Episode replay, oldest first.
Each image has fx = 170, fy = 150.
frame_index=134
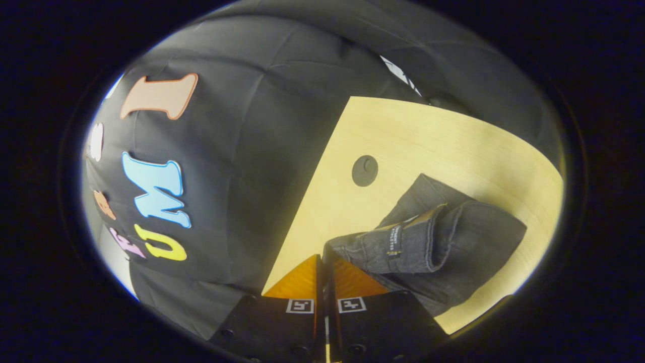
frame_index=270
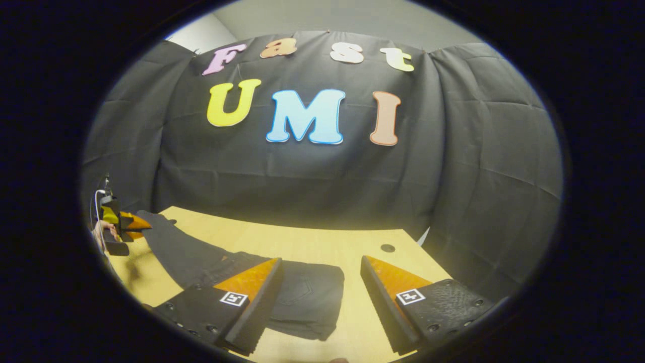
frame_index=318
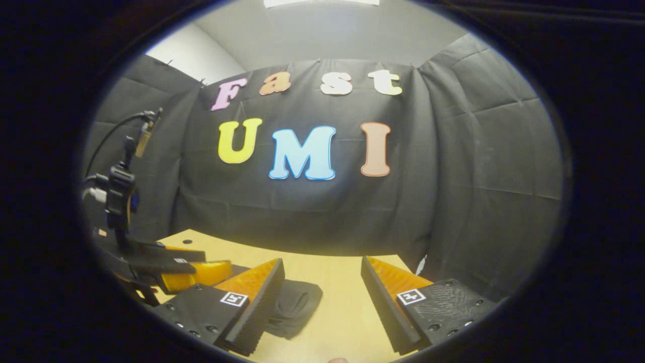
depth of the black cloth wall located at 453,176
Around 0.601 metres.
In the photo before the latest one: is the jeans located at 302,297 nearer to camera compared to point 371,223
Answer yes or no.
Yes
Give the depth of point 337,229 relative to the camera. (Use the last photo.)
Roughly 0.816 metres.
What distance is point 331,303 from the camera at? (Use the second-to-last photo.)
0.257 metres from the camera.
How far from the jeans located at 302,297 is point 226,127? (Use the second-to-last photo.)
0.892 metres or so.
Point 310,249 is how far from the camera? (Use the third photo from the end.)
Point 310,249 sits about 0.395 metres away.
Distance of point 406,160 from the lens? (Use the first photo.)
Depth: 0.219 metres.
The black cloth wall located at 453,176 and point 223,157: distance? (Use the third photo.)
About 1.338 metres apart.
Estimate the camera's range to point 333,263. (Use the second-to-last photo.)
Roughly 0.424 metres from the viewpoint.
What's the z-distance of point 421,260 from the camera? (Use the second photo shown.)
I'd say 0.425 metres.
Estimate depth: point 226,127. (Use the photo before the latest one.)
Roughly 0.692 metres from the viewpoint.
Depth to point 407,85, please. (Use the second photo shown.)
The camera is 0.674 metres from point 407,85.
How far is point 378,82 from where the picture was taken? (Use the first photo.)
0.433 metres, roughly.
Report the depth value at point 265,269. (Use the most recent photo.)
Approximately 0.116 metres.
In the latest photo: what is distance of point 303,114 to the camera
Roughly 0.860 metres.
